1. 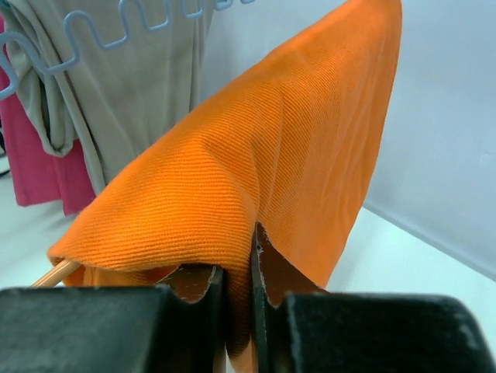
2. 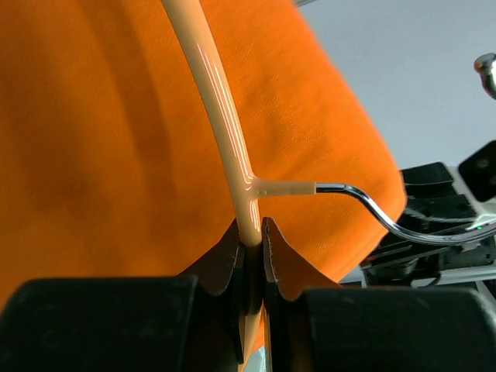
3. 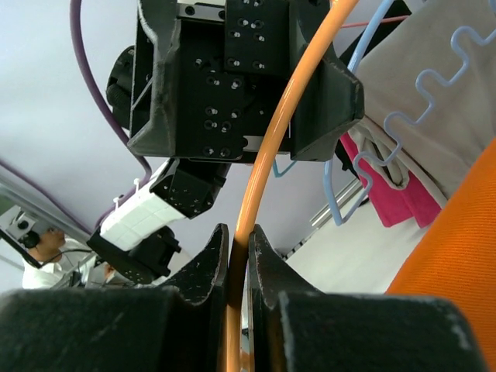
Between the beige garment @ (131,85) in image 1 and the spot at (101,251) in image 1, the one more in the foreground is the spot at (101,251) in image 1.
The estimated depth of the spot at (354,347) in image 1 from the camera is 0.031 m.
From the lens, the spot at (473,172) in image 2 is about 0.256 m away.
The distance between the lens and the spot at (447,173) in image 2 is 0.250 m.
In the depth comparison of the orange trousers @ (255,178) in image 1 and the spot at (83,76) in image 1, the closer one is the orange trousers @ (255,178) in image 1.
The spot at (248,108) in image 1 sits 0.128 m from the camera.
